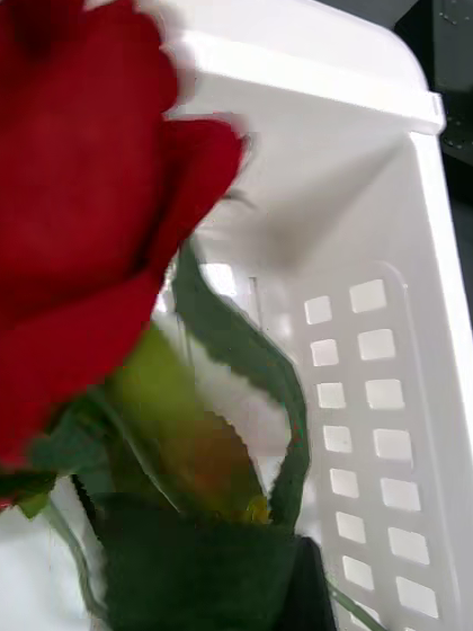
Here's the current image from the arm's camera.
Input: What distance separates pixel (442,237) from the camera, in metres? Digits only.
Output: 0.195
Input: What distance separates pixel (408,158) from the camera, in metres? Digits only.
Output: 0.200
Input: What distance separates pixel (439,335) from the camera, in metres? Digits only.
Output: 0.194
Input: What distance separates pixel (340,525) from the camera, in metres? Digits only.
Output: 0.251
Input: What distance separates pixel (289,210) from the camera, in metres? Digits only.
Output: 0.248
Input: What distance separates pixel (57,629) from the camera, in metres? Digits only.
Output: 0.197
